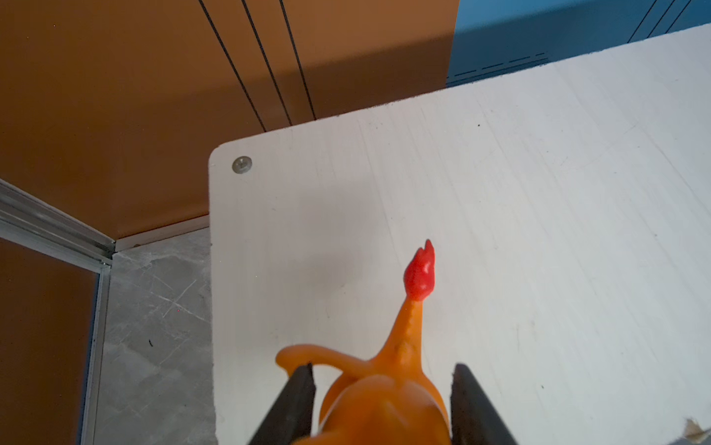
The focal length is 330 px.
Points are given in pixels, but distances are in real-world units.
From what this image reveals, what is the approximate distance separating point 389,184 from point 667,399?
155 millimetres

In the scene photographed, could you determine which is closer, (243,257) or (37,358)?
(243,257)

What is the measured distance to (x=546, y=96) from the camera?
8.00 inches

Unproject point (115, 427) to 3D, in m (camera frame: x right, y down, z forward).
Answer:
(-0.315, 0.252, 0.493)

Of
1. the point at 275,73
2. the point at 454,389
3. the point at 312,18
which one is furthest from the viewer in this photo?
the point at 275,73

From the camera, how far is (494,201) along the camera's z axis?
18.0 cm

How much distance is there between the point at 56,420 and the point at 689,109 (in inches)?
29.01

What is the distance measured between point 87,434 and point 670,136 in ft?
2.288

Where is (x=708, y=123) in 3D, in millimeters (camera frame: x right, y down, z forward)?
(217, -56, 183)

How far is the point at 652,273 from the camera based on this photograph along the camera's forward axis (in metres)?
0.156

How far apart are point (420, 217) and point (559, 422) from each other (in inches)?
4.08

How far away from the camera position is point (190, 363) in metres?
0.513

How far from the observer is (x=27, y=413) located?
18.16 inches

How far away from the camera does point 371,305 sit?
166mm

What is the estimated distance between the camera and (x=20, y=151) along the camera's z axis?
0.420 m

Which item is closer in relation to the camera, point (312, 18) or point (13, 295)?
point (312, 18)

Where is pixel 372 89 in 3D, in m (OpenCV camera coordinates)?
(0.025, -0.177, 0.458)

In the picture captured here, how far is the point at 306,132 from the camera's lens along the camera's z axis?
0.211 m

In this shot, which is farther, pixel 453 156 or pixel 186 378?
pixel 186 378

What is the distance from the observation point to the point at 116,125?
0.418 meters

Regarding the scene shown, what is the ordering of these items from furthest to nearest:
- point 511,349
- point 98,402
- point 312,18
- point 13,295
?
point 98,402, point 13,295, point 312,18, point 511,349

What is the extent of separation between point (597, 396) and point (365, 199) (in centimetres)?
13.6

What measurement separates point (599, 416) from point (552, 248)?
6.9 cm
